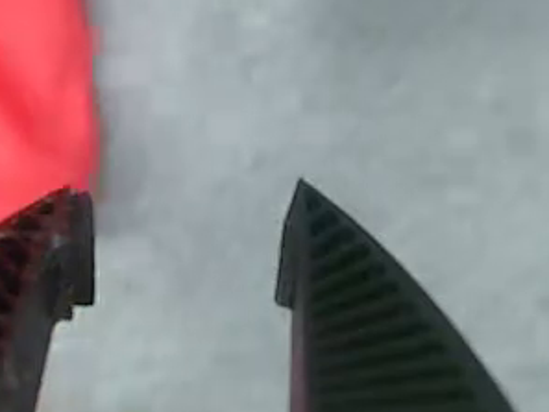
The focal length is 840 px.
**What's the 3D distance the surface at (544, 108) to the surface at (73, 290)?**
106 mm

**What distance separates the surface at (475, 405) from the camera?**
96 mm

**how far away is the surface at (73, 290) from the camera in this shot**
128 mm

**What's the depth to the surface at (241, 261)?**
213 mm

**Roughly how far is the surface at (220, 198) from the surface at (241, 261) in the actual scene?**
22 mm

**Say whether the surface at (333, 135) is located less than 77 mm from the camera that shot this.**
no

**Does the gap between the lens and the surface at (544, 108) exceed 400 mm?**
no

